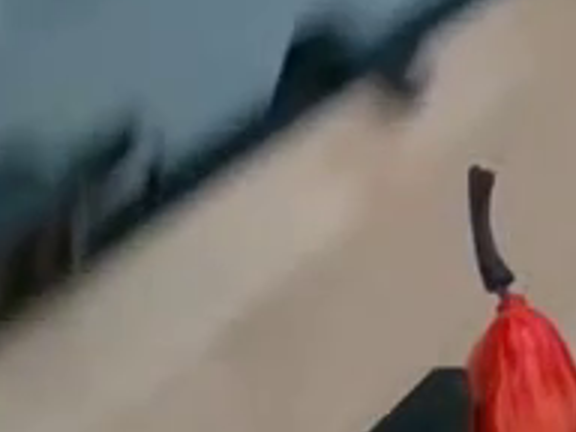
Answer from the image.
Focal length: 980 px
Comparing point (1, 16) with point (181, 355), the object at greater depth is point (1, 16).
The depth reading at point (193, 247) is 35.0 cm.
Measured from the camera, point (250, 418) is 31.3 cm away.
